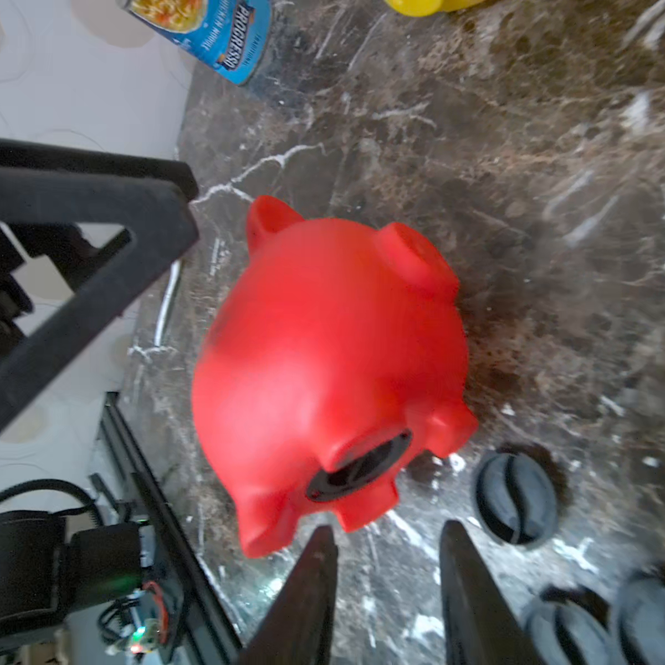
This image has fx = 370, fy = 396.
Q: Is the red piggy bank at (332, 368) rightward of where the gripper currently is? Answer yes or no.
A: No.
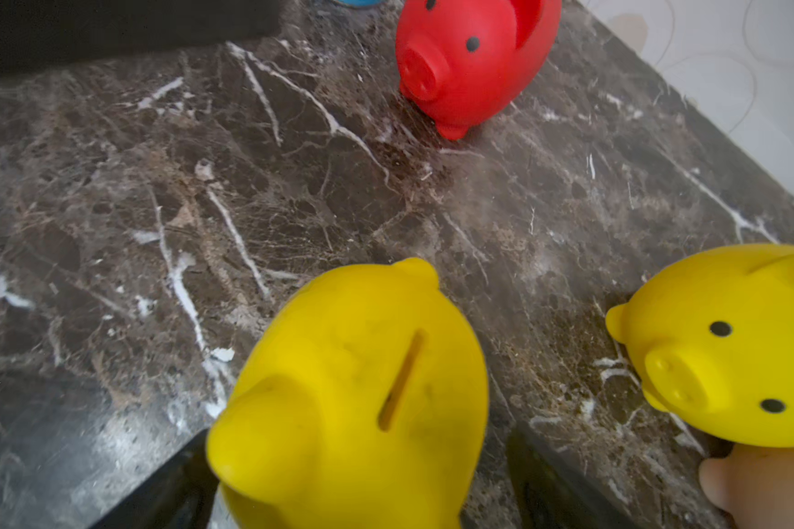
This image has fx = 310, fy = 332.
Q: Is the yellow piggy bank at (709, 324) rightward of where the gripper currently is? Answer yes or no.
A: Yes.
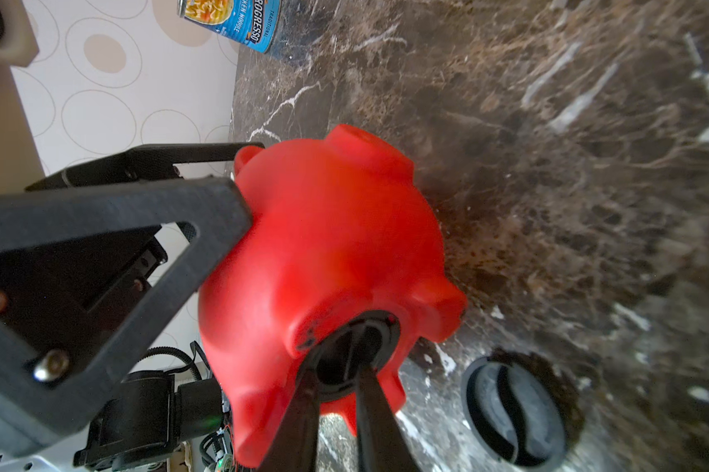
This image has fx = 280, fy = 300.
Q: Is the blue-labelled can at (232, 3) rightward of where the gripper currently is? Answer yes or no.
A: No.
